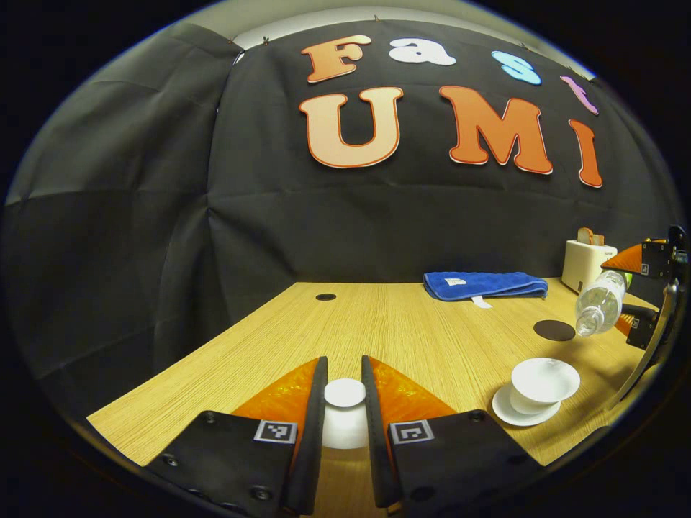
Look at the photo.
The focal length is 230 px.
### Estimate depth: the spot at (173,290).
47.9 cm.

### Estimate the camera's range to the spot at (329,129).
58.9 cm.

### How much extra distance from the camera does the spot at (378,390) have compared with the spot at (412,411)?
2.2 cm.

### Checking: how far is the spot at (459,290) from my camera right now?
55.8 cm.

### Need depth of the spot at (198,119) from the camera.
48.5 cm.

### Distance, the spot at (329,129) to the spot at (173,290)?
67.9 cm.

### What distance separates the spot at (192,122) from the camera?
47.0 cm.

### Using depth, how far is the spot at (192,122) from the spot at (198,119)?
3.0 cm.

